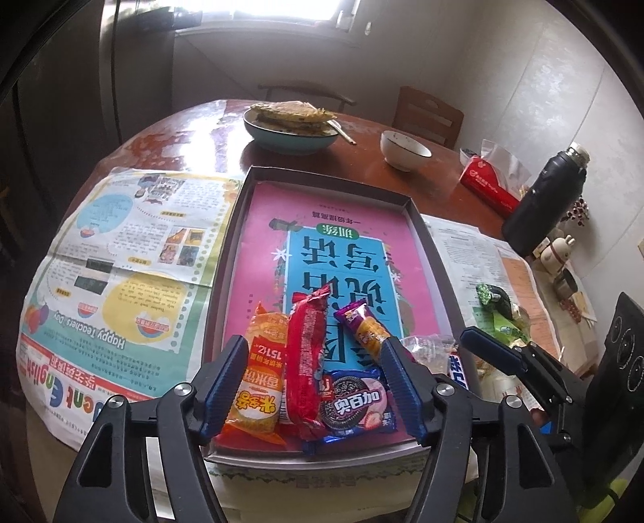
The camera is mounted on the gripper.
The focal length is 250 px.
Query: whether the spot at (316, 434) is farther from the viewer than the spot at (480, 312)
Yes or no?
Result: No.
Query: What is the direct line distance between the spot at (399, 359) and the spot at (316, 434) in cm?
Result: 8.6
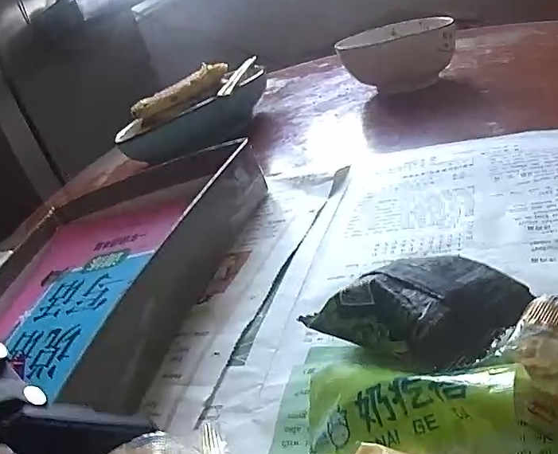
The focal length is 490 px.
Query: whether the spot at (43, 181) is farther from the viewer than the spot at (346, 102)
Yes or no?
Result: Yes.
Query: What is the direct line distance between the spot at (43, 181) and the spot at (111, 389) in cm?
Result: 96.4
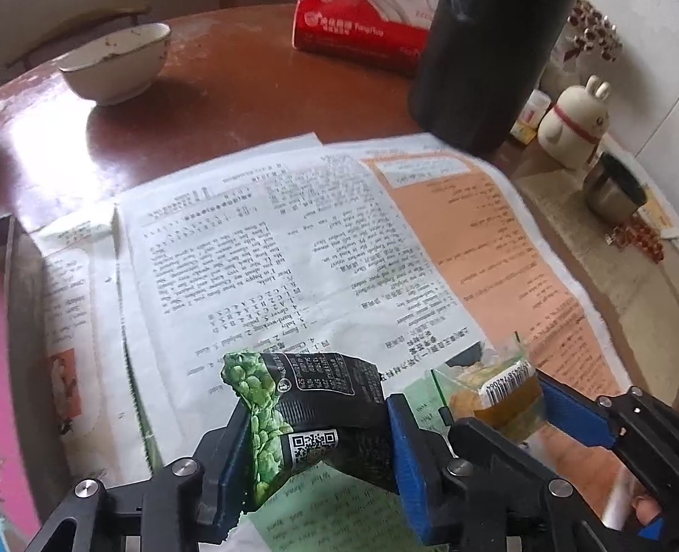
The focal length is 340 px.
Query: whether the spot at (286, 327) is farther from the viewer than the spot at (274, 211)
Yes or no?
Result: No.
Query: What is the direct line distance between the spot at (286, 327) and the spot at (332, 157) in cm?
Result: 12.8
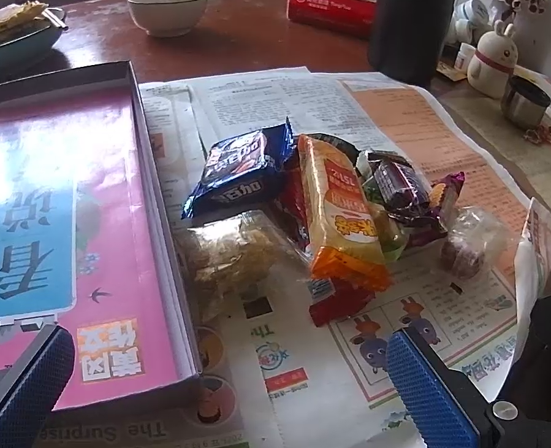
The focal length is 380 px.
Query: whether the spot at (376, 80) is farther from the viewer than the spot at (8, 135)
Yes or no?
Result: Yes.
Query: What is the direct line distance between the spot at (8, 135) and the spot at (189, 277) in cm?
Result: 22.4
